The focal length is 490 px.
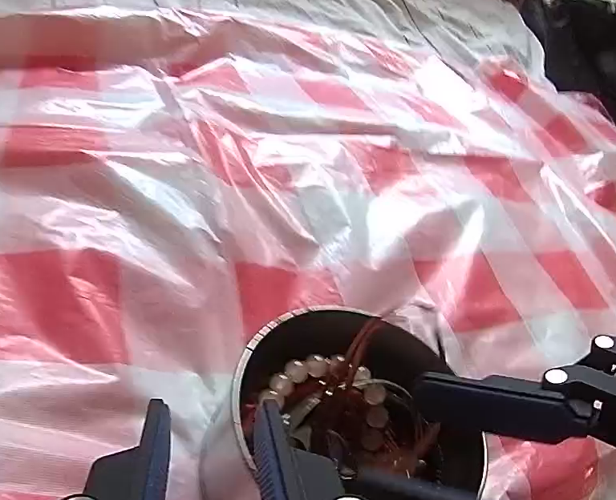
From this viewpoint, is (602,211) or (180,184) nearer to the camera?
(180,184)

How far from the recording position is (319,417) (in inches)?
6.46

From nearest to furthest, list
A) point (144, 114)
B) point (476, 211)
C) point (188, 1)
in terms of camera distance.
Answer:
point (144, 114), point (476, 211), point (188, 1)

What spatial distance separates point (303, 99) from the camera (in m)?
0.376

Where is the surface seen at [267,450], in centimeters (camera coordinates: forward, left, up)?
(10.4, 0.8, -4.5)

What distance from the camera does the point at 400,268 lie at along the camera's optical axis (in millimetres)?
274

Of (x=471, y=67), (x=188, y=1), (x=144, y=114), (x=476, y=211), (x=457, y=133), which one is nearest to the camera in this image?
(x=144, y=114)

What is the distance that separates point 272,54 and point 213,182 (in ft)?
0.718

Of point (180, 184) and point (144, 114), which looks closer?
point (180, 184)

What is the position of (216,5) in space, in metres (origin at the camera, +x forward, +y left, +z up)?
(0.510, 0.091, 0.282)

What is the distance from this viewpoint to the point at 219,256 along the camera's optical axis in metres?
0.229

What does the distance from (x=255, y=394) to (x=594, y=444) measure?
0.187 meters

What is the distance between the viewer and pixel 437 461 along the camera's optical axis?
6.82 inches

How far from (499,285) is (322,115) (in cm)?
17.6

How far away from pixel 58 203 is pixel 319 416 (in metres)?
0.149

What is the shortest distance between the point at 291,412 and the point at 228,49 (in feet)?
1.096

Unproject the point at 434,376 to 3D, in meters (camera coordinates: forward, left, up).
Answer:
(0.160, -0.044, -0.041)

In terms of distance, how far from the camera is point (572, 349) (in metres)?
0.266

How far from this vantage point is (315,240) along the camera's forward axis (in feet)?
0.878

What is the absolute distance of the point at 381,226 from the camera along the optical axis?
293mm

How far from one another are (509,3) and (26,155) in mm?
1105

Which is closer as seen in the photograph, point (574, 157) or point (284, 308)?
point (284, 308)

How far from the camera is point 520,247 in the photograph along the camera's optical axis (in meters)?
0.327
